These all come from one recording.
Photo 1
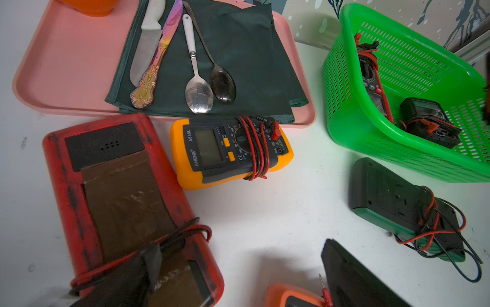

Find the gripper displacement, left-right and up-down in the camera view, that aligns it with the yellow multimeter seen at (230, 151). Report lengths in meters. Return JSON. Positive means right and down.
{"right_m": -0.012, "down_m": -0.004}
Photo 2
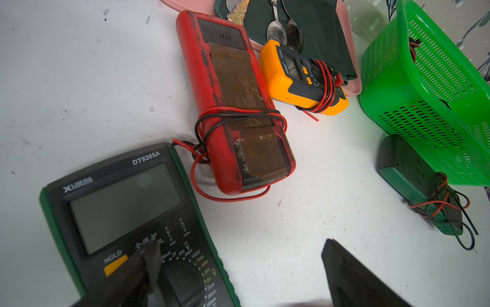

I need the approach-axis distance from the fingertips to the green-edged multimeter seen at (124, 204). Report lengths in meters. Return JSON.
{"answer_m": 0.030}
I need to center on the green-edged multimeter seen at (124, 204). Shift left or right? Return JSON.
{"answer": "left"}
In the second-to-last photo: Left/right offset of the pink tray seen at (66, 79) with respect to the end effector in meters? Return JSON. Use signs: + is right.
{"right_m": -0.207}
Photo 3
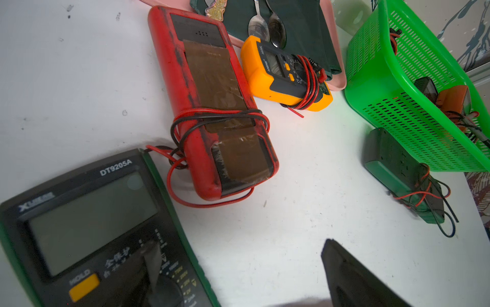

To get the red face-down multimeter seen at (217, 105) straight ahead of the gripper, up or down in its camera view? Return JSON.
{"answer": "up"}
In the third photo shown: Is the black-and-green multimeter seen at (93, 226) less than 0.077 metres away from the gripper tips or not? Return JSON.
{"answer": false}
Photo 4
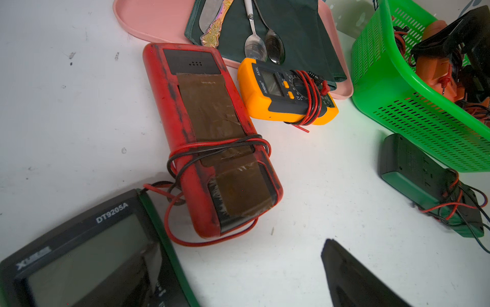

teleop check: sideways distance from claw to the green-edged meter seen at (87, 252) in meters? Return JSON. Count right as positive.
{"right_m": -0.103}
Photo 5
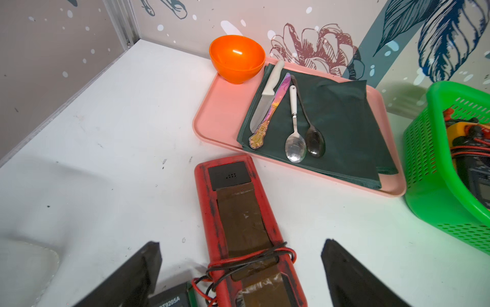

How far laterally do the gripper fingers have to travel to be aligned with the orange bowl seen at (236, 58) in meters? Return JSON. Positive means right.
{"right_m": -0.013}
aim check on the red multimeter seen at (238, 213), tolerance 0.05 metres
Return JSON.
{"answer": false}
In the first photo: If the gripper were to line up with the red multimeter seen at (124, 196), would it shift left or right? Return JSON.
{"answer": "left"}
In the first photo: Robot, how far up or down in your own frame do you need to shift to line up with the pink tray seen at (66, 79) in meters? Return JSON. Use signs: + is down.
{"down_m": -0.066}
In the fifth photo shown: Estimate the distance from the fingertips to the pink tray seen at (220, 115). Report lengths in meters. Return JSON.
{"answer_m": 0.263}
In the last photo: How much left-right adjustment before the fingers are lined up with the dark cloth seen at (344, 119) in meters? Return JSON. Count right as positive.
{"right_m": 0.207}
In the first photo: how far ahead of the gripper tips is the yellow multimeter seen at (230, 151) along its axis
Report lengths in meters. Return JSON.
{"answer_m": 0.100}
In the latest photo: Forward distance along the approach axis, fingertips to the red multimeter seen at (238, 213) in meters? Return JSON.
{"answer_m": 0.091}
